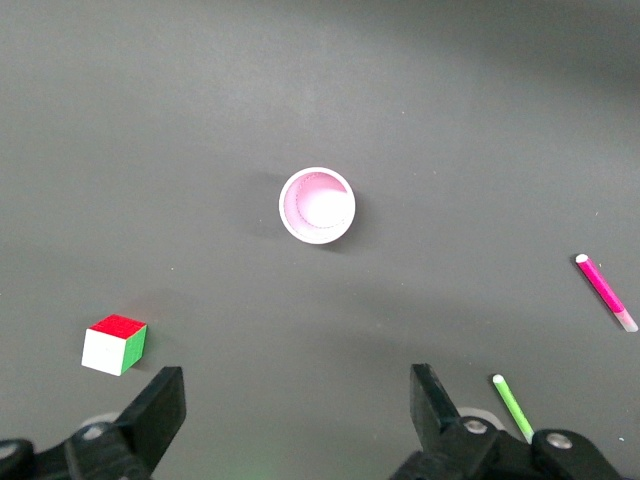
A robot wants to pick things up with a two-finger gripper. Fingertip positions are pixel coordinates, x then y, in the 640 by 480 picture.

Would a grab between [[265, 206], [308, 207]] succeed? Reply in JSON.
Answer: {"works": true}

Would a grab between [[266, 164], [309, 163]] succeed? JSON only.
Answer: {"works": false, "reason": "finger_hits_object"}

